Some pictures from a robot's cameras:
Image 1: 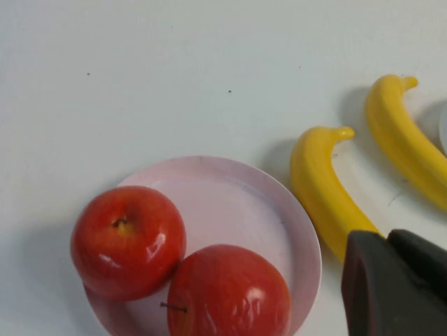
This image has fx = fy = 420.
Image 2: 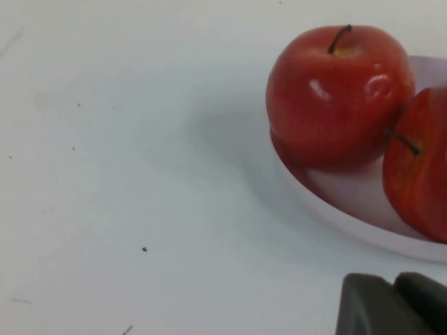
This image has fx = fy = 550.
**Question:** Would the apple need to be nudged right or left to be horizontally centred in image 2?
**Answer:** left

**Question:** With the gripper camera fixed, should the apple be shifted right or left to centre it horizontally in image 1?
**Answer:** right

